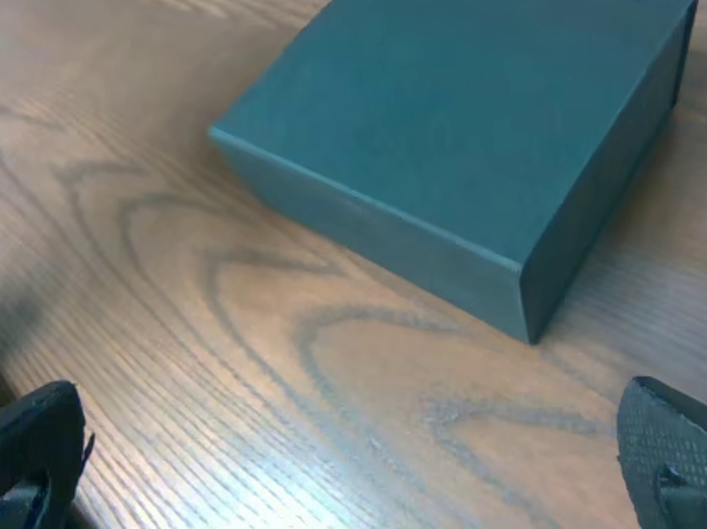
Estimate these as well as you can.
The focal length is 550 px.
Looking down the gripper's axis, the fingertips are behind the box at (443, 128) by 18.9 cm.
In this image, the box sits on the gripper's right.
